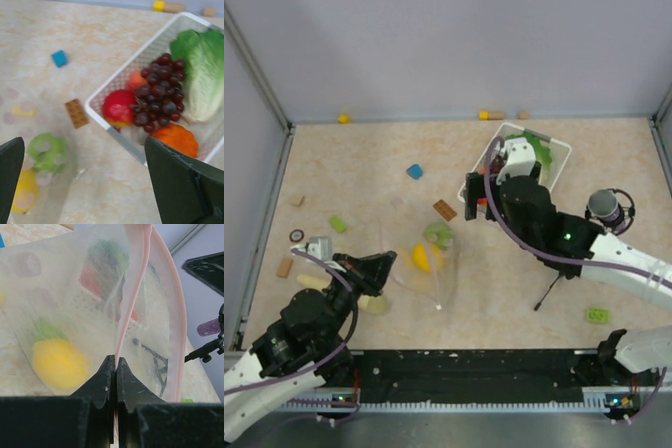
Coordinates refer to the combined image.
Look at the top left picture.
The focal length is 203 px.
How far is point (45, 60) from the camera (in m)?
0.518
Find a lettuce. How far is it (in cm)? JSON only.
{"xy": [206, 72], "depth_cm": 34.4}
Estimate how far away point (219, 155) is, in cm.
37.6
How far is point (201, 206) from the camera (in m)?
0.076
